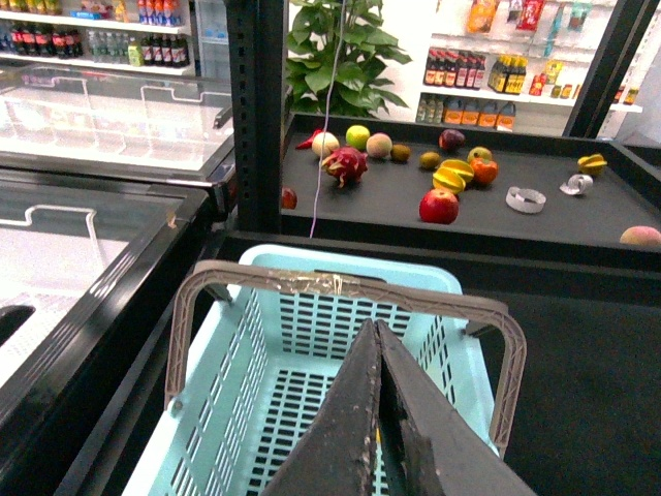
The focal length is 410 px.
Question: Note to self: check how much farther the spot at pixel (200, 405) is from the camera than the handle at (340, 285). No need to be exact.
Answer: That's about 67mm.

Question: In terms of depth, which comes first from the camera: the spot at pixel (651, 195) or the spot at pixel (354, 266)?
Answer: The spot at pixel (354, 266) is the nearer one.

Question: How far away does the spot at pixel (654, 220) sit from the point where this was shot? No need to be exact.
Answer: I'd estimate 1177mm.

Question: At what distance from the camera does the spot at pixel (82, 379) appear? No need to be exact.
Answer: That's 426mm.

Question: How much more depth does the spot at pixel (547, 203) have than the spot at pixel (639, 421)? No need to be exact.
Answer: Looks like 607mm.

